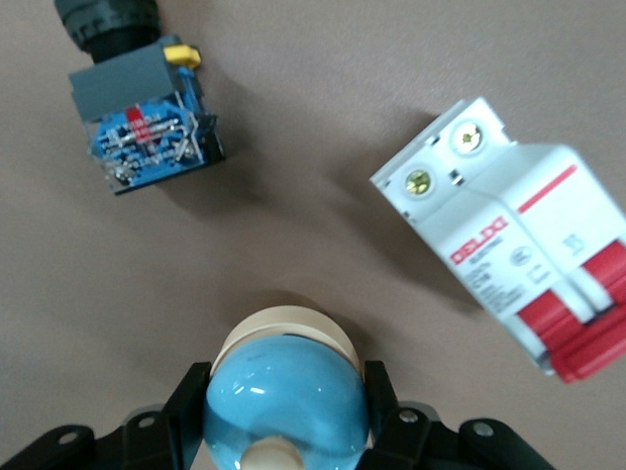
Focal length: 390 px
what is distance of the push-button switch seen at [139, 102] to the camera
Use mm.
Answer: Approx. 117 millimetres.
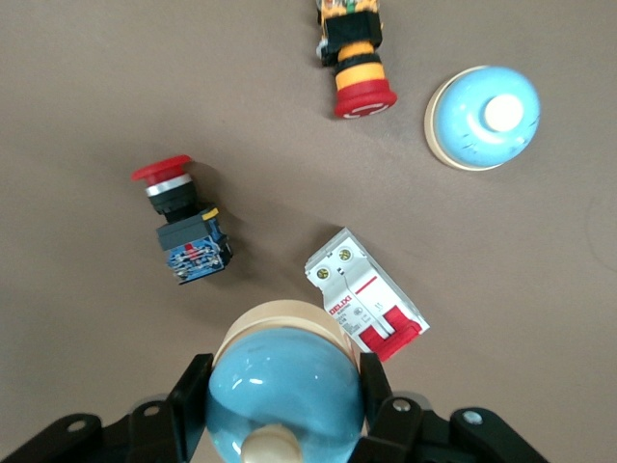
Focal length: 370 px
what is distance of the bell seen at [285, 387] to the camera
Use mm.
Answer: Approx. 122 millimetres.
